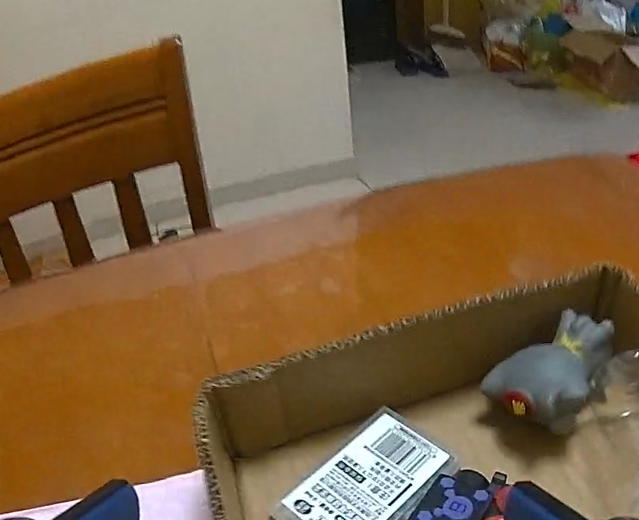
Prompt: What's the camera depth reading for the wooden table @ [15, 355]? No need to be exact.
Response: 40 centimeters

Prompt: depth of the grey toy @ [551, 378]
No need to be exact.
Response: 27 centimeters

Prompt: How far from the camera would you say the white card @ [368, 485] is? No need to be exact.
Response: 27 centimeters

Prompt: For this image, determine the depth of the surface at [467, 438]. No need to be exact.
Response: 30 centimeters

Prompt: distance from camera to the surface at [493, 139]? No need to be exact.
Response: 243 centimeters

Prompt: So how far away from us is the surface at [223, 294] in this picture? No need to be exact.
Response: 44 centimeters

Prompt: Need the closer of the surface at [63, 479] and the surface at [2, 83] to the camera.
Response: the surface at [63, 479]

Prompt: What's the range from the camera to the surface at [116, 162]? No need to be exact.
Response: 68 centimeters

